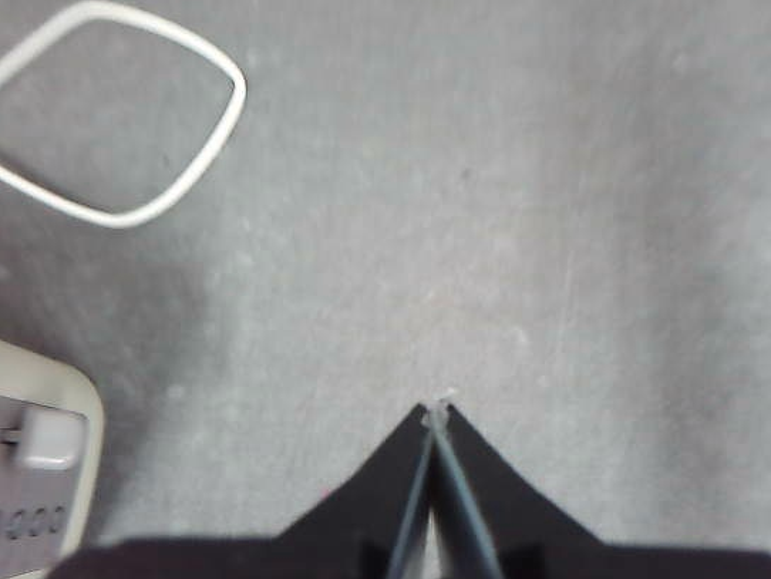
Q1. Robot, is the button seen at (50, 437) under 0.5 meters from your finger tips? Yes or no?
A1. Yes

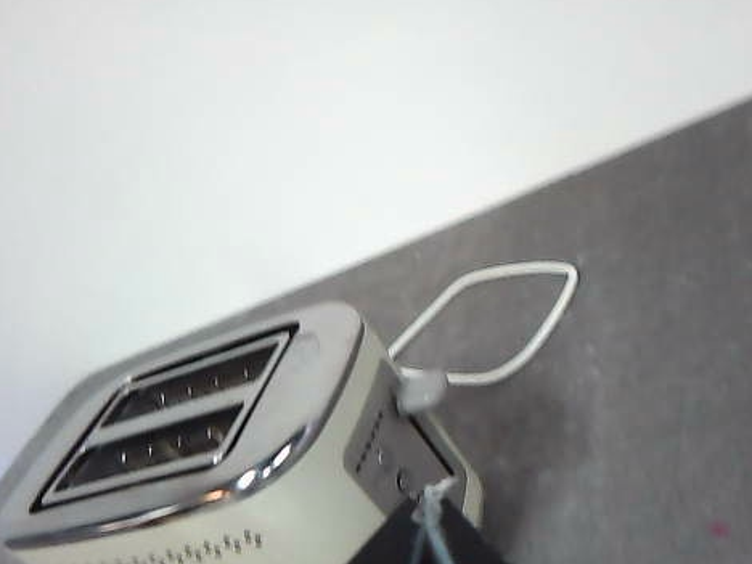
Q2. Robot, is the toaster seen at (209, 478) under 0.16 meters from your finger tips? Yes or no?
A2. No

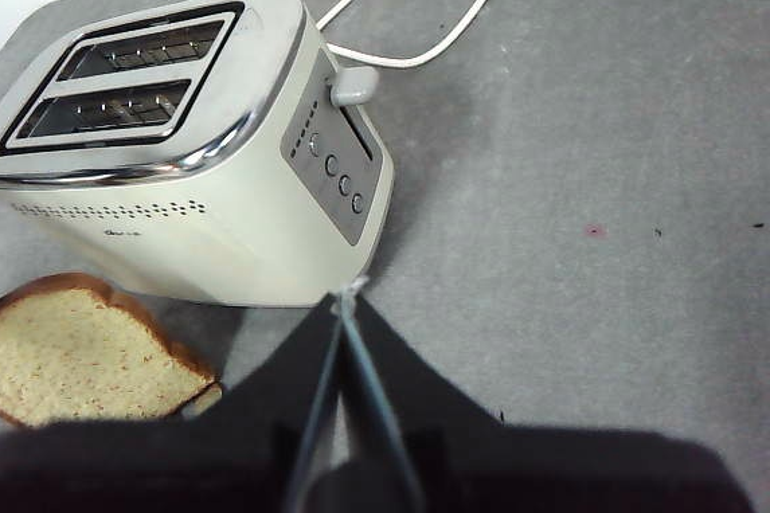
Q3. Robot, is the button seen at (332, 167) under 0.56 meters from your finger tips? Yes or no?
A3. Yes

